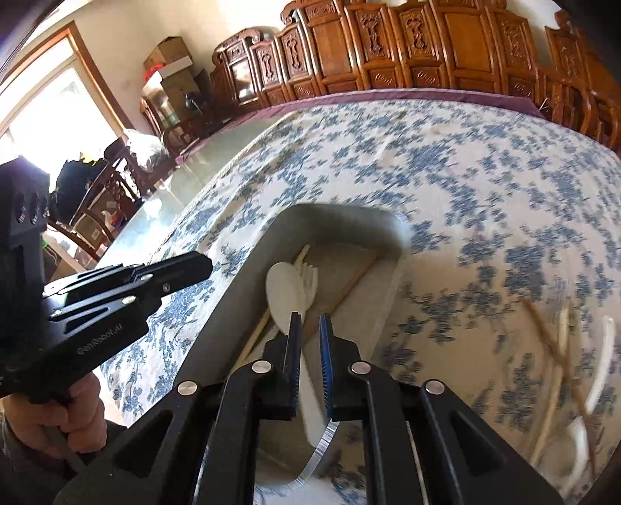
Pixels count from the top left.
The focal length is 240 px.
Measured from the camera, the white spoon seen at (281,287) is 204 millimeters away.
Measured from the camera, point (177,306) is 275 millimeters away.
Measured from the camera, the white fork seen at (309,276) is 210 millimeters away.
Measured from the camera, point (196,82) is 1390 millimeters away.
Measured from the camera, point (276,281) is 207 millimeters away.
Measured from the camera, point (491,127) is 290 millimeters away.
